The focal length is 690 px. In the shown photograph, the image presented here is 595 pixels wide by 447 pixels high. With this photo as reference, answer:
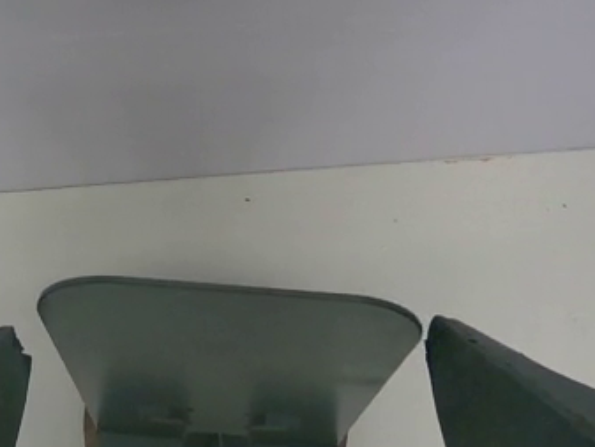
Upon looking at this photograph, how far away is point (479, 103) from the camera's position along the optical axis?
240 mm

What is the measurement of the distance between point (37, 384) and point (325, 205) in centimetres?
12.8

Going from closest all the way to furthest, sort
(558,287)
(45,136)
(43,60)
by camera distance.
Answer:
(43,60), (45,136), (558,287)

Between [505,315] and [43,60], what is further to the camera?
[505,315]

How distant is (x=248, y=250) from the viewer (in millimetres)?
265

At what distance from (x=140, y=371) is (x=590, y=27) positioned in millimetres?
154

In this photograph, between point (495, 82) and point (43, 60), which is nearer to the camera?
point (43, 60)

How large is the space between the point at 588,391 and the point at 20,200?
21.7 centimetres

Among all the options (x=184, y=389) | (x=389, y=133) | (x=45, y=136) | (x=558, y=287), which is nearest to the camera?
(x=184, y=389)

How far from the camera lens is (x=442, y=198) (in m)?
0.283

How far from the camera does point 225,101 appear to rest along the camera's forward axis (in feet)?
0.703

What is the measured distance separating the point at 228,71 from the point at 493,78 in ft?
0.279

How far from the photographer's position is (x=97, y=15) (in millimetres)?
162

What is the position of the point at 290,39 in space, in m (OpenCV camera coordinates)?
(-0.002, -0.048, 0.185)

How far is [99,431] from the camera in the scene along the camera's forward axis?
0.174 meters

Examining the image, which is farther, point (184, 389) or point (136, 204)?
point (136, 204)

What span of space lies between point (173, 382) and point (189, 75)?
9.0 cm

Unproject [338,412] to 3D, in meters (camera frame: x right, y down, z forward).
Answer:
(0.009, 0.045, 0.163)

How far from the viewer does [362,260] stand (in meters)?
0.270

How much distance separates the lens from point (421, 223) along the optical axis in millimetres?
278

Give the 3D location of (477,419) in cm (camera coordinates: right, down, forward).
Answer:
(3.2, 3.5, 12.3)

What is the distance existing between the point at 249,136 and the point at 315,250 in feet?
0.178

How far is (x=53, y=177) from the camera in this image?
0.251m
